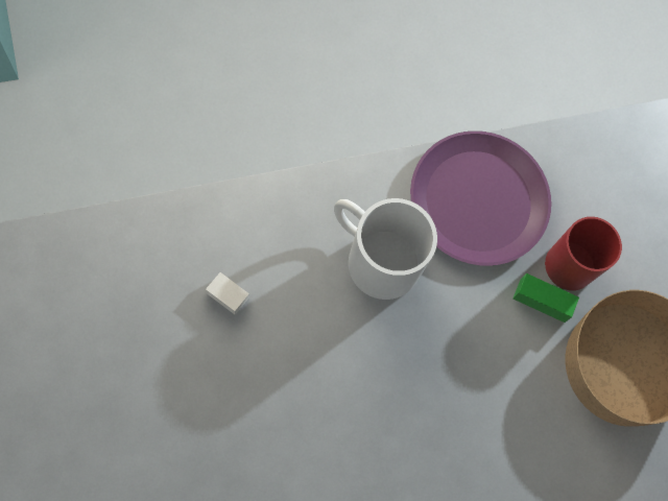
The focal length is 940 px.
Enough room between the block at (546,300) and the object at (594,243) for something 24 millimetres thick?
no
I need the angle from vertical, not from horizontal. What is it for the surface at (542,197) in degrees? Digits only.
53
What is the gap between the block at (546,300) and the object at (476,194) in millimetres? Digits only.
20
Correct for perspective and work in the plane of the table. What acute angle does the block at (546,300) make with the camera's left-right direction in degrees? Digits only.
25
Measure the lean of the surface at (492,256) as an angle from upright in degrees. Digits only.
55
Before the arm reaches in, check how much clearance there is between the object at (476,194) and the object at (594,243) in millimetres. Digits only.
16
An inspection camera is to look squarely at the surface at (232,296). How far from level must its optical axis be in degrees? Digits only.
90
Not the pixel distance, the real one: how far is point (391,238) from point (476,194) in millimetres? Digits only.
114
